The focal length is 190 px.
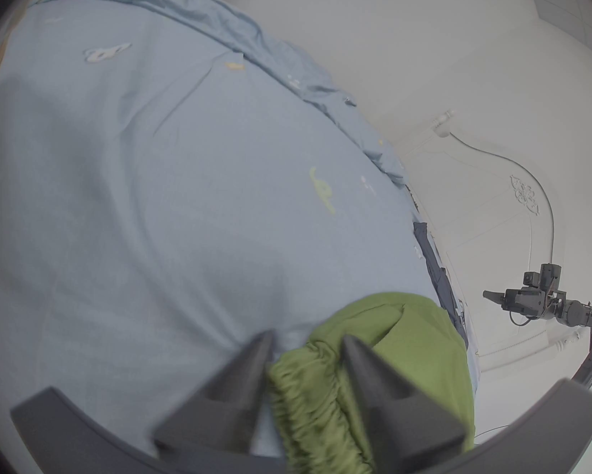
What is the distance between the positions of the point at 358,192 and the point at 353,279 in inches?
6.41

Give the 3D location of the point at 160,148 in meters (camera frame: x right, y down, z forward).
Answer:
(-0.072, -0.047, 0.081)

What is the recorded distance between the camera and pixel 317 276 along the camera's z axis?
118mm

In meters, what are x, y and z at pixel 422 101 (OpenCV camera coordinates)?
(0.946, -1.048, 1.040)

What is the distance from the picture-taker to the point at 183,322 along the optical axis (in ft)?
0.188

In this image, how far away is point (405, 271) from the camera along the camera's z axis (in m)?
0.256

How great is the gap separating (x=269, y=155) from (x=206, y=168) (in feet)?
0.210

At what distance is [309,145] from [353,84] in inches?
57.36

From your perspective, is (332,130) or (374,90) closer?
(332,130)

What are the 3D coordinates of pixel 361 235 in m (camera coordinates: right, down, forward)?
(0.072, -0.002, 0.197)

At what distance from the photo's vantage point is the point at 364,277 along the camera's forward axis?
0.158 m

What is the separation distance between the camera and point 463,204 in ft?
2.376

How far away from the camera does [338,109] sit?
1.382ft

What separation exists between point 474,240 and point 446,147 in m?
0.590

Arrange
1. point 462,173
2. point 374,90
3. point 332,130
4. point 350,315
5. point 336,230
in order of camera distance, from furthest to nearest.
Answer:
point 374,90 > point 462,173 > point 332,130 > point 336,230 > point 350,315

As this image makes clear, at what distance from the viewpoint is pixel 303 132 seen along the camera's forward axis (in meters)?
0.233

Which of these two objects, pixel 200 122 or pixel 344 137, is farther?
pixel 344 137

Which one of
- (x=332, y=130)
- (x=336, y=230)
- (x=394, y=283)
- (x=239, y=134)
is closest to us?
(x=239, y=134)

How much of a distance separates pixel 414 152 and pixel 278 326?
4.410 feet

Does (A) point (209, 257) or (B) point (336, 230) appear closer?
(A) point (209, 257)

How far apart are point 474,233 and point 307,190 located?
97.7 cm

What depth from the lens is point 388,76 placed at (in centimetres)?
106.4

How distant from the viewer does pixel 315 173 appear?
7.48 inches
